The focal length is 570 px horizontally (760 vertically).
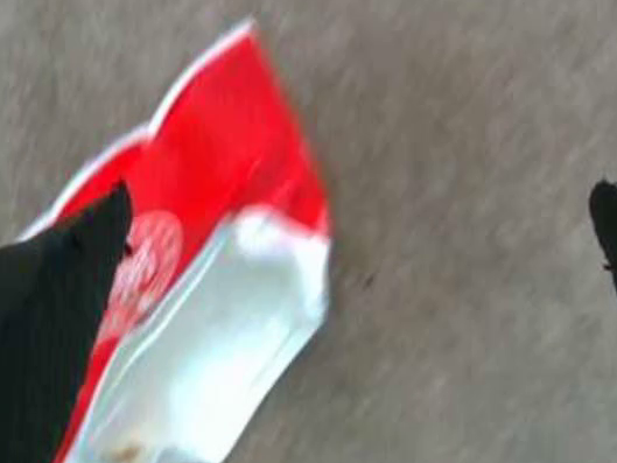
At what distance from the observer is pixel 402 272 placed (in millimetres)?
225

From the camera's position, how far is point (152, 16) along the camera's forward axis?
27.2cm

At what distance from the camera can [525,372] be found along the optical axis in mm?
209

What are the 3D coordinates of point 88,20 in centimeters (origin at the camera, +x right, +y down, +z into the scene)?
(-10.8, -7.8, 27.6)

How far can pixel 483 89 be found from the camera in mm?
238

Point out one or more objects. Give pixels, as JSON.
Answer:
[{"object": "cup", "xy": [212, 289]}]

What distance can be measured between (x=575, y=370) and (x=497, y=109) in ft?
0.277

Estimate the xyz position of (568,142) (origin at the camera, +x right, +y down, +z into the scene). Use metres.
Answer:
(0.106, -0.027, 0.227)

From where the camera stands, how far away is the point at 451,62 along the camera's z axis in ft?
0.800

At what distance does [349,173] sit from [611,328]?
0.362 ft

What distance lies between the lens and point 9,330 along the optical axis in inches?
3.16

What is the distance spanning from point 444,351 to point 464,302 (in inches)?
0.65

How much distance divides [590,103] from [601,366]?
0.081 meters

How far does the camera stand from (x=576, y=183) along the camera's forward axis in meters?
0.223

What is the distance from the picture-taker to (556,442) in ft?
0.661
